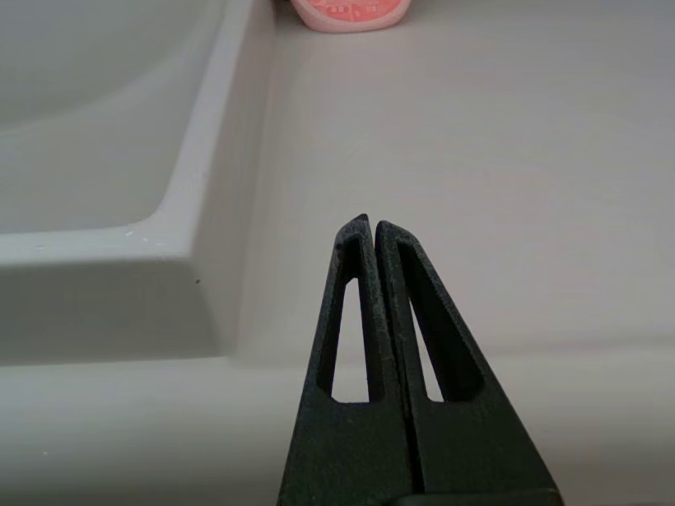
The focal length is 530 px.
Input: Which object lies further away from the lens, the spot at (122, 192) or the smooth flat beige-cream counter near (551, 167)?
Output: the spot at (122, 192)
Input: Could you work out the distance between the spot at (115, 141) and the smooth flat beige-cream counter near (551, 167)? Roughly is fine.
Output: 310mm
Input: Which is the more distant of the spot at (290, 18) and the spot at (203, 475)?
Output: the spot at (290, 18)
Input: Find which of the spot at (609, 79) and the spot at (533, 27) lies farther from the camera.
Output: the spot at (533, 27)
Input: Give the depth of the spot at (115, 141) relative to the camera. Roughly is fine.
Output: 402mm
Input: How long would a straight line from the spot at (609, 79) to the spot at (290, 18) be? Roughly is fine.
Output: 247mm
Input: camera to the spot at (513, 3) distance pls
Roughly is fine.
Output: 433mm
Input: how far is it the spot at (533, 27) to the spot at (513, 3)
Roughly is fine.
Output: 44mm
